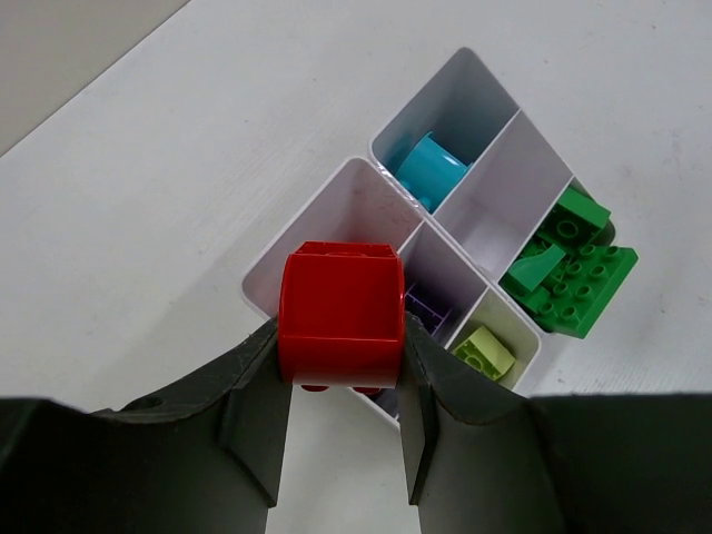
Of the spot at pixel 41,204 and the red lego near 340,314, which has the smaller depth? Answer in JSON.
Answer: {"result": "red lego near 340,314"}
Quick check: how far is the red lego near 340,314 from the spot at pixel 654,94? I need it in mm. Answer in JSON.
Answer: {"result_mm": 441}
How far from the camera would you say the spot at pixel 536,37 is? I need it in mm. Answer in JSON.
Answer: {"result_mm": 426}
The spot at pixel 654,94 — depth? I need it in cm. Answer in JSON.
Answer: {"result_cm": 40.6}
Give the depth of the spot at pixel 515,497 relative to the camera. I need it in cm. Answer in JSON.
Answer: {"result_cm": 4.3}
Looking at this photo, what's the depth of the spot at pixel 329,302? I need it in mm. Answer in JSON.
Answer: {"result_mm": 121}
